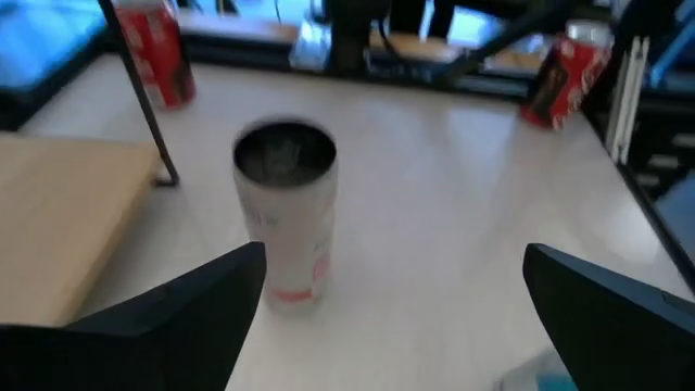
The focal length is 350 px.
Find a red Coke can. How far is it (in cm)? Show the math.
Location: (576, 63)
Opposite edges: (544, 61), (592, 85)
Apparent span = √((592 − 544)² + (85 − 61)²) = 54 px
Actual span ≈ 6.3 cm
Depth = focal length × actual span ÷ apparent span = 350 × 6.3 ÷ 54 = 40.8 cm
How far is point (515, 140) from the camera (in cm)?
46.2
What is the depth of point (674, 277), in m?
0.343
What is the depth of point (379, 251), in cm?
33.2
